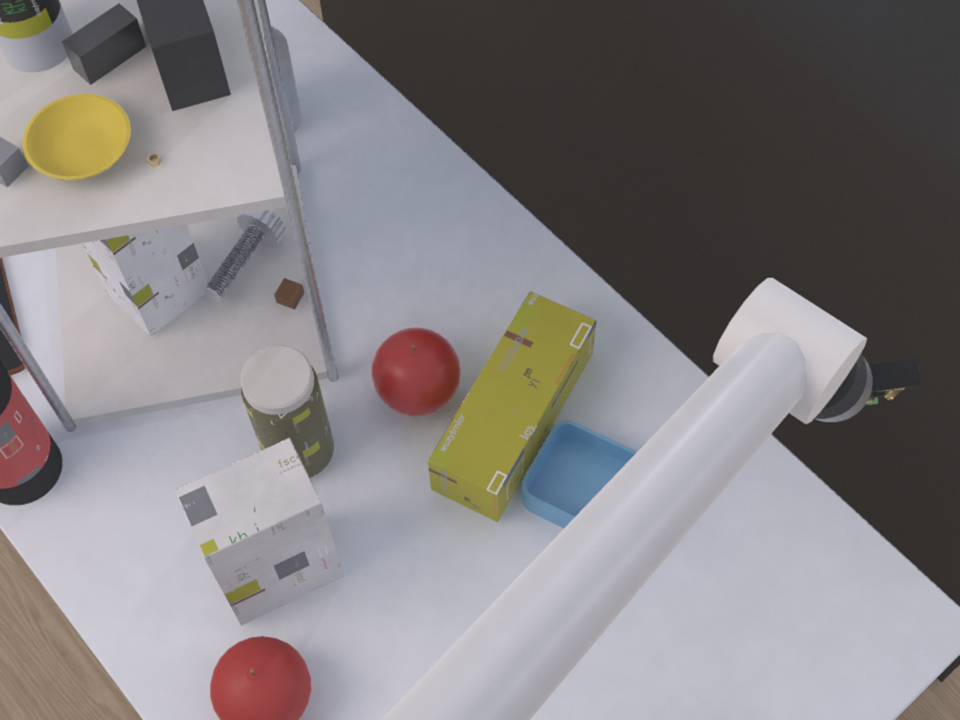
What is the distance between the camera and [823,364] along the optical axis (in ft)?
2.480

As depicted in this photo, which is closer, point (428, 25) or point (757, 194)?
point (757, 194)

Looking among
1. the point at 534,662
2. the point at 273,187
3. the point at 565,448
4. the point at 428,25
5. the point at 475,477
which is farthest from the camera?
the point at 428,25

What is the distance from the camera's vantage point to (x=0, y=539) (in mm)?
1952

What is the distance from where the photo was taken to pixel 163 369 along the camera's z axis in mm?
1303

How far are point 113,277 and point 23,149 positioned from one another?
0.753ft

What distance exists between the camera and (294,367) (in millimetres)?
1147

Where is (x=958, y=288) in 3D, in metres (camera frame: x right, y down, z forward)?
(0.456, -0.068, 1.290)

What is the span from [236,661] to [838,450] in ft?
2.831

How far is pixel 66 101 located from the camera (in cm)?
107.4

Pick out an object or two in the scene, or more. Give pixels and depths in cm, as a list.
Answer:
- block (289, 293): 132.4 cm

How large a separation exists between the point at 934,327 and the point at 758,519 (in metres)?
0.296

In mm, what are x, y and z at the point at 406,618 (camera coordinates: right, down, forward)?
(-65, 228, 1194)

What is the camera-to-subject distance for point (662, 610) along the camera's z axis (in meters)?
1.194

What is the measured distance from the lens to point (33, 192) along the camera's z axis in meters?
1.055

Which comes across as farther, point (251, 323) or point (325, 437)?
point (251, 323)

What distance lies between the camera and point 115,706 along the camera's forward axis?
1.833m

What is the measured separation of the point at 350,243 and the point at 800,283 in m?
0.504
